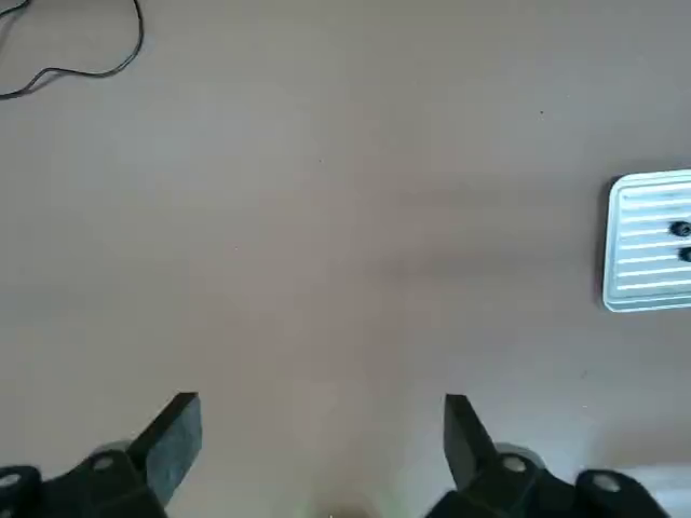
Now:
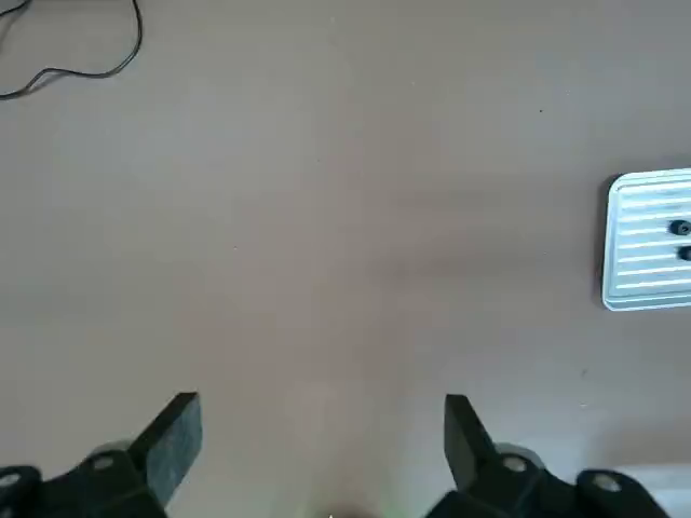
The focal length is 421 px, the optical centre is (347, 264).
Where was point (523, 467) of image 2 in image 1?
on the gripper
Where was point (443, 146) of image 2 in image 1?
[444, 147]
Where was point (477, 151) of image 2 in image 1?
[478, 152]
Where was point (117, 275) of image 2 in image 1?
[117, 275]
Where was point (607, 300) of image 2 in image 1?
[608, 301]
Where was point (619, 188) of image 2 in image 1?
[619, 189]
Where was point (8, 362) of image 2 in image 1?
[7, 361]
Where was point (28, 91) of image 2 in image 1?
[29, 90]
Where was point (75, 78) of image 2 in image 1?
[75, 77]
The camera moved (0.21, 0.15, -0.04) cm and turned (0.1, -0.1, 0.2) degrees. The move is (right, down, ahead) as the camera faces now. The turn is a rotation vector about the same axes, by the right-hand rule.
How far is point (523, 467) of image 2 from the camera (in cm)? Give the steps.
Match in image 1: it moves with the camera, so can't triangulate
Depth by eye ≈ 9.4 cm
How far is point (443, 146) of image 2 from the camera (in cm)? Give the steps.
Match in image 1: (444, 147)
Lens distortion: small
Without the rotation = (444, 147) rotated by (-0.1, 0.1, -0.2) degrees = (444, 147)
Parallax in x = 444 - 443 = 1 px, too small to triangulate
Depth by eye ≈ 55.9 cm
